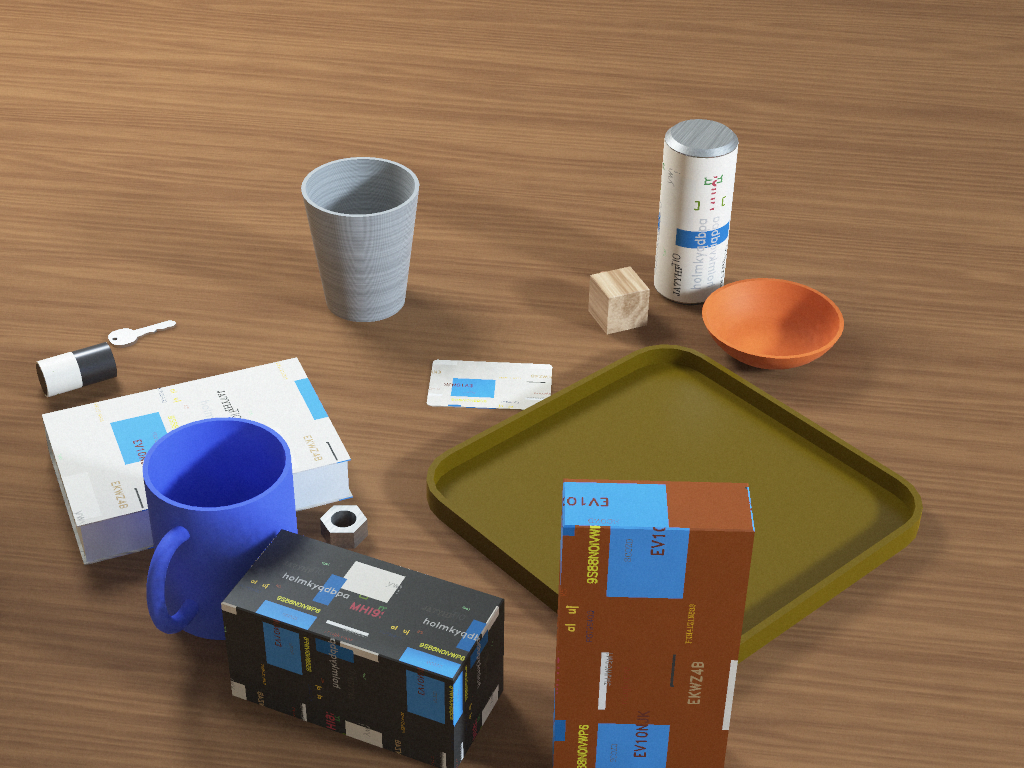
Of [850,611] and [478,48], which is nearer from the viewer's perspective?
[850,611]

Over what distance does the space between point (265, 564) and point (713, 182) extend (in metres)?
0.464

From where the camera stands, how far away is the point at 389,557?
1.065 metres

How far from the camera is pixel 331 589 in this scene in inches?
36.82

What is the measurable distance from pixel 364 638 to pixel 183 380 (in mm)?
367

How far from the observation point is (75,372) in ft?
3.880

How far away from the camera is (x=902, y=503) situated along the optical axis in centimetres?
110.8

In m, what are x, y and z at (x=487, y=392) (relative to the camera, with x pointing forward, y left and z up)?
(1.201, 0.017, -0.006)

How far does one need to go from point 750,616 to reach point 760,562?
49 mm

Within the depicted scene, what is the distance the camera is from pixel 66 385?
1.183m

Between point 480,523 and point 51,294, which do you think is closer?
point 480,523

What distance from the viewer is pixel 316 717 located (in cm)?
95.0

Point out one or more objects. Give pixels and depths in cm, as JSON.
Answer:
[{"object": "nut", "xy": [344, 526], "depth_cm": 108.7}, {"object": "box", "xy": [649, 621], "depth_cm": 84.8}]

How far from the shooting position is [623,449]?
1.148 meters

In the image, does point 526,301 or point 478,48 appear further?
point 478,48

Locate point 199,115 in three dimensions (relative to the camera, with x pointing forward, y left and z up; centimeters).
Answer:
(152.4, 27.9, 24.0)

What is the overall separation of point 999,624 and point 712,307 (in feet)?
1.100

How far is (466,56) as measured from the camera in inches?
63.96
